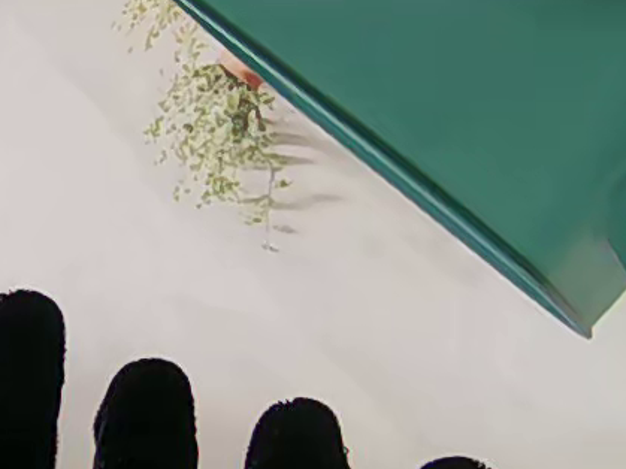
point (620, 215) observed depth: 300 millimetres.
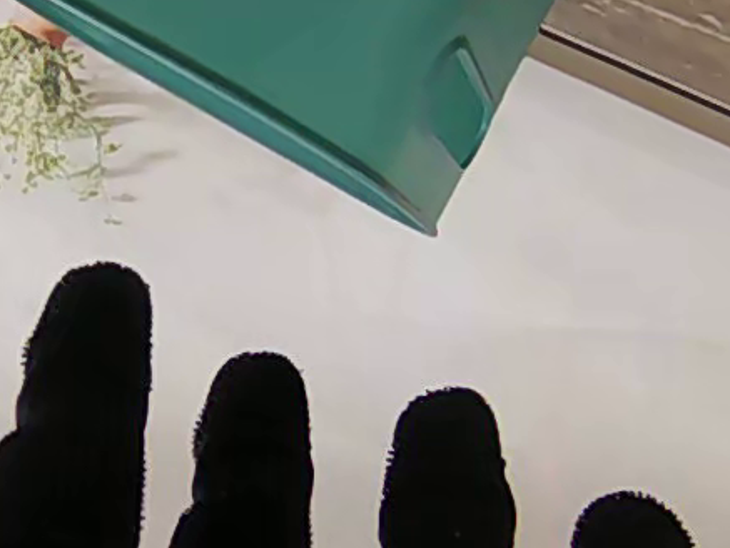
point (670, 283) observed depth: 619 millimetres.
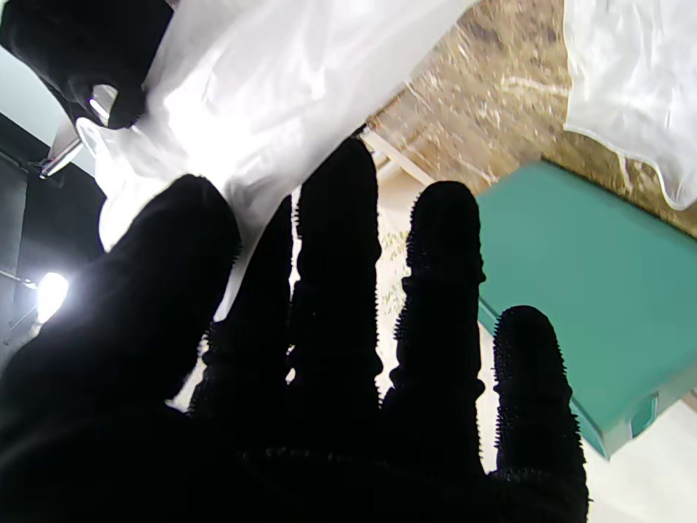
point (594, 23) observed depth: 250 millimetres.
